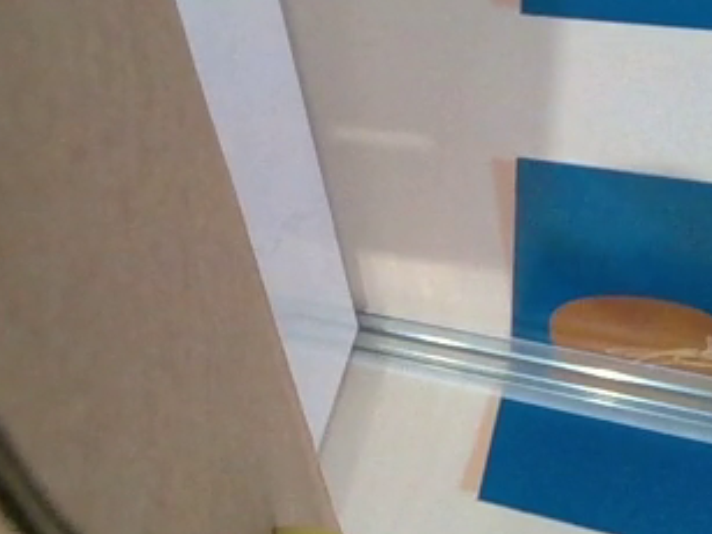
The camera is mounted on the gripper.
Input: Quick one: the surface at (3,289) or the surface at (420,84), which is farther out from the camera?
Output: surface at (420,84)
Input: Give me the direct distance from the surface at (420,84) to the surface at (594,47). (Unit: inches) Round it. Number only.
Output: 4
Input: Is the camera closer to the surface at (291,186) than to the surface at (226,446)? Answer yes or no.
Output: No
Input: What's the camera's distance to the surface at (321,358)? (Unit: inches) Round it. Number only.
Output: 28
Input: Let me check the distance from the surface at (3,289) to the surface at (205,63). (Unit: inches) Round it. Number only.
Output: 16
